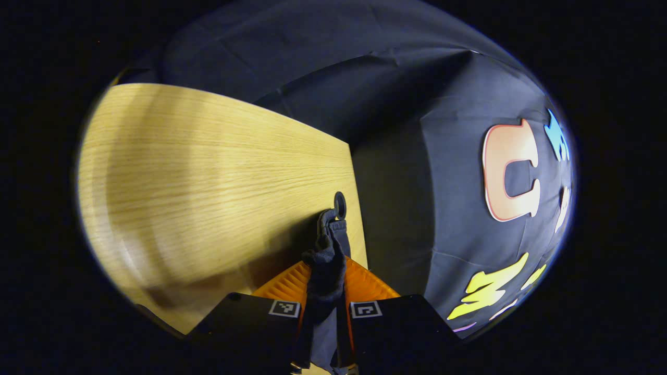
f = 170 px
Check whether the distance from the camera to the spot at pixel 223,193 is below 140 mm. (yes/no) yes
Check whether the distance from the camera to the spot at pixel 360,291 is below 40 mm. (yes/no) no
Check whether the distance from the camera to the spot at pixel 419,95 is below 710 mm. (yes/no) yes
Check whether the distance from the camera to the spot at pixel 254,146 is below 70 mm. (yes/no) no
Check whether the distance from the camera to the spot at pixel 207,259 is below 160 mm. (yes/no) yes
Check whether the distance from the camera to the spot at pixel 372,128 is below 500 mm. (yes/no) yes
